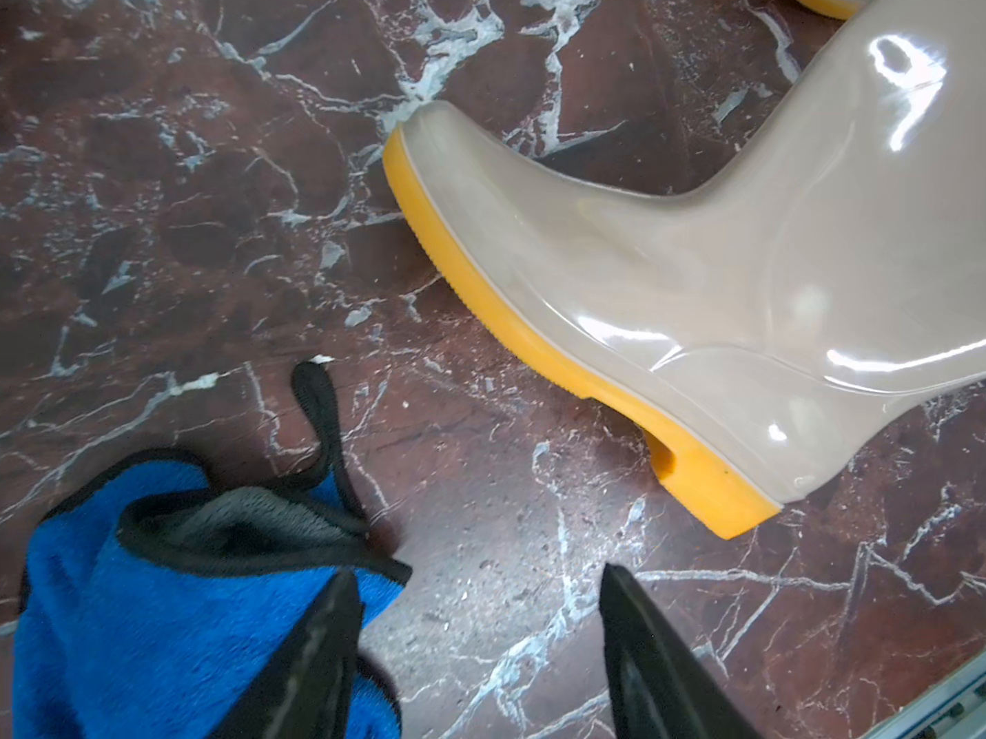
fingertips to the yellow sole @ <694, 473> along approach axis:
7 cm
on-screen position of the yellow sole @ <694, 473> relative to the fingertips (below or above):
Above
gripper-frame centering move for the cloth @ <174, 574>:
10 cm to the left, 5 cm down
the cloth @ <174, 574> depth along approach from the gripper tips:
4 cm
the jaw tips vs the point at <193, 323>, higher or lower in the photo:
Lower
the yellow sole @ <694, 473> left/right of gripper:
Right
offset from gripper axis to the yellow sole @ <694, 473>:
8 cm to the right, 4 cm down
